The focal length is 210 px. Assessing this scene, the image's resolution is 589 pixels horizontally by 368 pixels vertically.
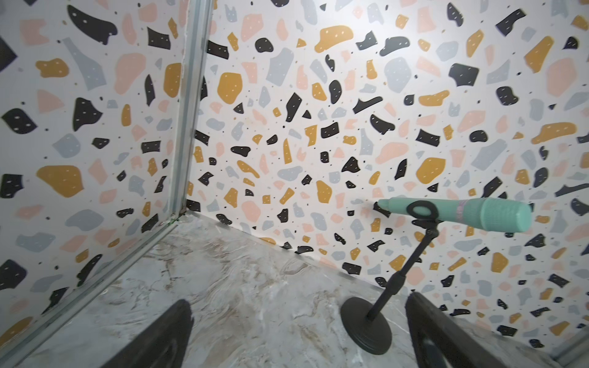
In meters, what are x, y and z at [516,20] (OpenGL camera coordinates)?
(0.411, 0.293, -0.378)

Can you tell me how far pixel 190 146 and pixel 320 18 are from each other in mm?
387

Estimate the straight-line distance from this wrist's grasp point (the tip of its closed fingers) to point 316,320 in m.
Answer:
0.385

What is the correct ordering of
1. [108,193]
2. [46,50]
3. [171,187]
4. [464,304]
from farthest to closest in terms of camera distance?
[464,304]
[171,187]
[108,193]
[46,50]

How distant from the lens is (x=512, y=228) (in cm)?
25.8

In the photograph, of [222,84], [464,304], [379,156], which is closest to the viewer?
[222,84]

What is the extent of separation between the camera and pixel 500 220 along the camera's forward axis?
263mm

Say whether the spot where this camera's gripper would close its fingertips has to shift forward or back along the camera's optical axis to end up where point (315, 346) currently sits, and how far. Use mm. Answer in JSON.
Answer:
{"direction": "forward", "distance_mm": 281}

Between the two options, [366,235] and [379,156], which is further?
[366,235]

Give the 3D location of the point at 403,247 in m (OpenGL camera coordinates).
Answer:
(0.308, -0.144, -0.566)

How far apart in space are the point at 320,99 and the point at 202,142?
29.9 cm

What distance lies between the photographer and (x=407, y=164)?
486 millimetres

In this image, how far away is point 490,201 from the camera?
0.911 feet

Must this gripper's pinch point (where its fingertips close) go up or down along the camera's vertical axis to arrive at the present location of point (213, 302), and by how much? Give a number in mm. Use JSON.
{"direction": "down", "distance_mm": 142}

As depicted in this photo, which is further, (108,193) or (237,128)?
(237,128)

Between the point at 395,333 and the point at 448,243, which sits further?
the point at 448,243

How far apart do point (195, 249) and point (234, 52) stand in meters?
0.408

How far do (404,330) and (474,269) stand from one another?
27.8 cm

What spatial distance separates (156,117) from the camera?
0.431m

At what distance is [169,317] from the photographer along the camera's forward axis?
0.082 metres

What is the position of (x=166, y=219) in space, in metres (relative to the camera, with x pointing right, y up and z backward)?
(-0.322, -0.068, -0.536)

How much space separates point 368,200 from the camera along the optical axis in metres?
0.527

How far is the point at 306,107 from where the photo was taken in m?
0.457

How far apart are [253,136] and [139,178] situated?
0.260 metres

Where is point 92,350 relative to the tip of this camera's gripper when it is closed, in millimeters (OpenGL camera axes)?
(-265, -148, -180)

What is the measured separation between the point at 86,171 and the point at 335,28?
0.497 metres

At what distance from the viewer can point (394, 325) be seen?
479 millimetres
